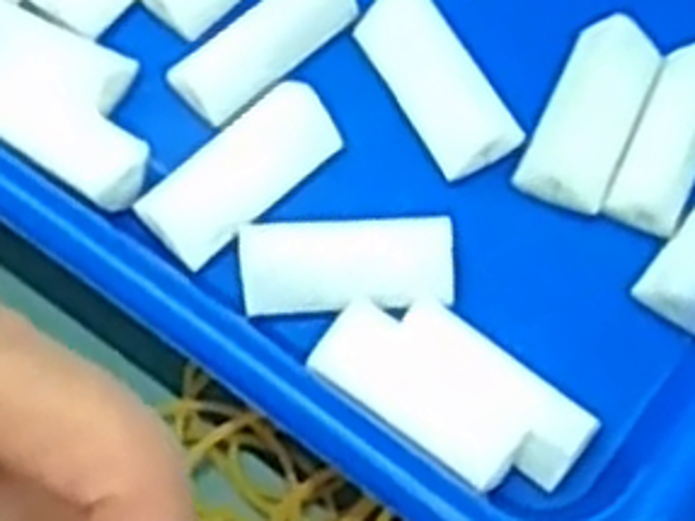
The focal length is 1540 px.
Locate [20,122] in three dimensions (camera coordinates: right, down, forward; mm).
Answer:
(-71, -30, 346)

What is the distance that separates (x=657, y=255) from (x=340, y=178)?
74mm

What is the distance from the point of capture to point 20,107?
1.141ft

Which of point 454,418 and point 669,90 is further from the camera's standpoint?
point 669,90

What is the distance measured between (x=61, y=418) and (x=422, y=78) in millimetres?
186

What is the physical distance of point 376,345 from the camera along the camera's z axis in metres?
0.324

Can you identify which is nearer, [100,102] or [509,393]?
[509,393]

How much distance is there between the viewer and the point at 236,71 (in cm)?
35.9

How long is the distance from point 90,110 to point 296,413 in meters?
0.086

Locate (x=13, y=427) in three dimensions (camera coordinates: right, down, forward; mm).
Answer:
(-38, 19, 182)

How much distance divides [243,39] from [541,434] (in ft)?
0.384

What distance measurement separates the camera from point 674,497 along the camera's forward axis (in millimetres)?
299

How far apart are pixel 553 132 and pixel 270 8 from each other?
0.072 metres

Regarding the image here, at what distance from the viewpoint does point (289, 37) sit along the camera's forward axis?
1.187 feet

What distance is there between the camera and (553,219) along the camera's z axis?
350 millimetres

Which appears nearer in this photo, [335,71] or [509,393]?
[509,393]

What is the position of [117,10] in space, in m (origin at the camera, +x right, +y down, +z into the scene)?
(-0.055, -0.060, 0.375)

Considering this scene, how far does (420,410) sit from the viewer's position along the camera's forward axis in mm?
318

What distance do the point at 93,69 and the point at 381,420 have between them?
0.108 m

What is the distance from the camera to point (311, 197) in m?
0.353

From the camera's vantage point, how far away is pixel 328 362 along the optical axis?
0.322 meters
